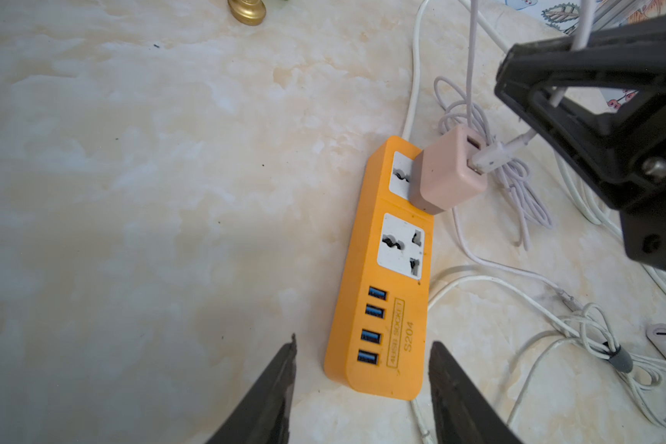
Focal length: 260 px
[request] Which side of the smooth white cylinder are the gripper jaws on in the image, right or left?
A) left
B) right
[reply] A
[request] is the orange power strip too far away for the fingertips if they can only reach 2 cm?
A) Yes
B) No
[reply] A
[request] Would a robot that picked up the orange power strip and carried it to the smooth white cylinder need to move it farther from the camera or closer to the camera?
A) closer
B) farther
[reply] B
